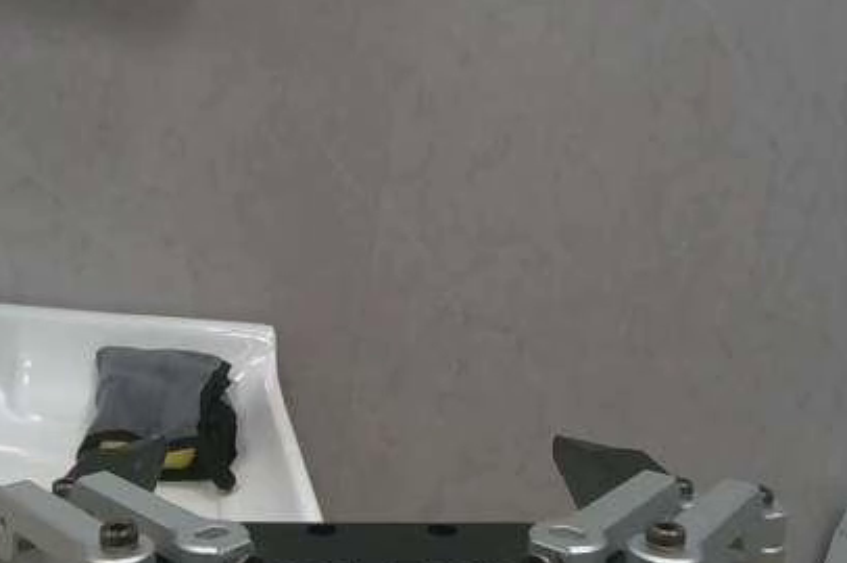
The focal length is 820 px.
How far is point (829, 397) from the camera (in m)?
0.884
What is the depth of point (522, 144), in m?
0.759
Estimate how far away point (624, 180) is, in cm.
78.4
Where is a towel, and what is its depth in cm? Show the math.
Pixel: (161, 413)
Edge pixels: (92, 414), (236, 424)
Apparent size = √((236 - 92)² + (424 - 414)²) = 144 px
Actual size ≈ 10.4 cm
Depth = focal length · actual size / apparent size = 820 · 10.4 / 144 = 59.2 cm
